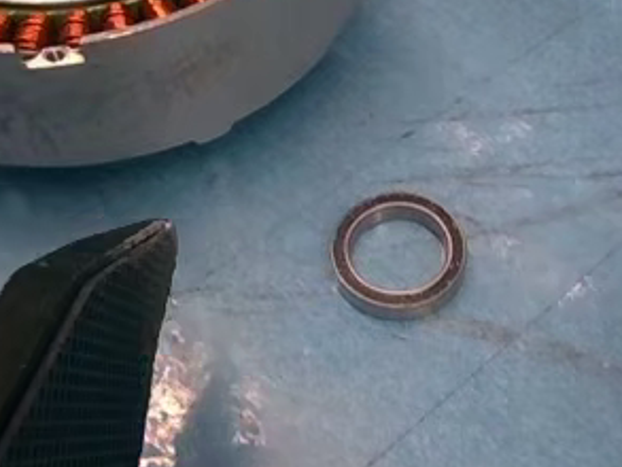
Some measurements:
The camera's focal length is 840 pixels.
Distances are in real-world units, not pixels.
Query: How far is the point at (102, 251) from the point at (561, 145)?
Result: Around 0.084 m
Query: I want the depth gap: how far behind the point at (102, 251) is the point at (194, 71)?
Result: Around 0.030 m
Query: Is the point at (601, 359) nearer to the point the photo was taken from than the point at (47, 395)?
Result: No
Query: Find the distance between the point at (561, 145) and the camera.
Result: Around 0.140 m
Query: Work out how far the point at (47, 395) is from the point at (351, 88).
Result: Around 0.091 m
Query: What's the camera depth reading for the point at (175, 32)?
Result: Around 0.112 m
